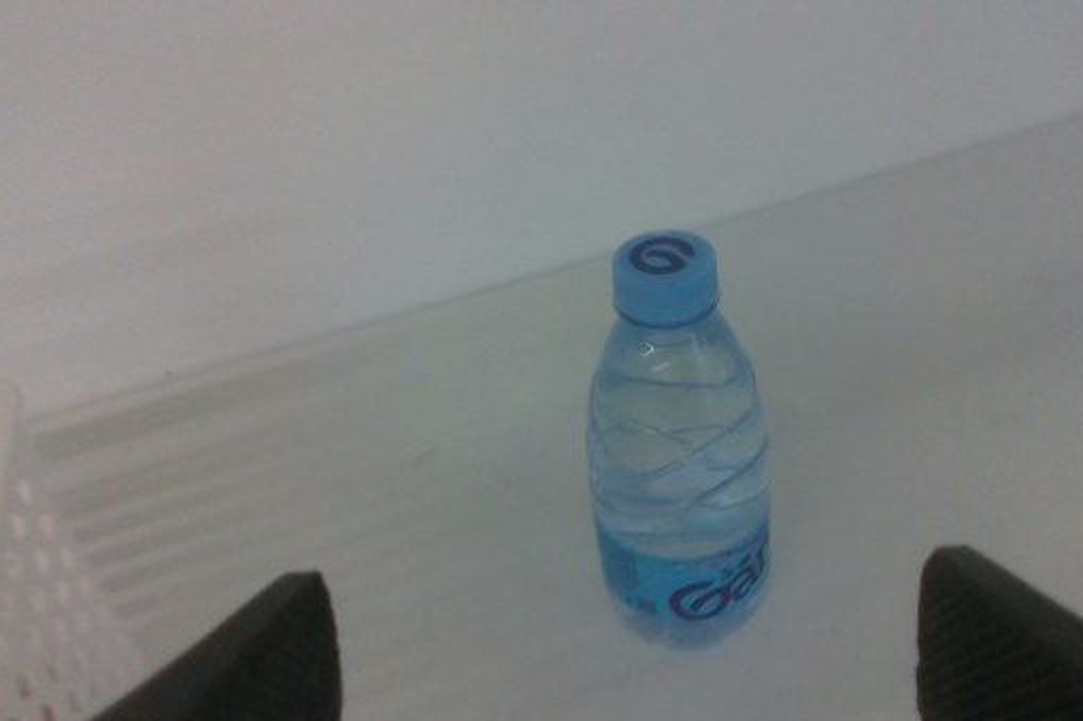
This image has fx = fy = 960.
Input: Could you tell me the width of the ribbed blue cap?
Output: 3.0 cm.
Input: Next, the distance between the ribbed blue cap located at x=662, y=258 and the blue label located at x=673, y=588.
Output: 12.4 cm.
